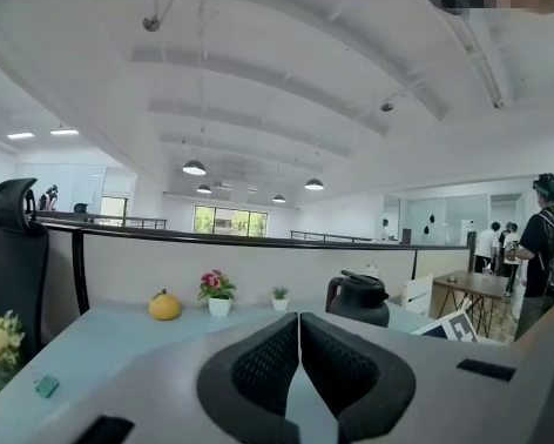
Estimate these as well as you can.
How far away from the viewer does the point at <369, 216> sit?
roughly 420 cm
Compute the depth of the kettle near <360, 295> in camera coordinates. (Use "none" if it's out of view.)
roughly 32 cm
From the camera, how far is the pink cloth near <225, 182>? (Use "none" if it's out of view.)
none
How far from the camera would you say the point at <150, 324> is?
roughly 42 cm
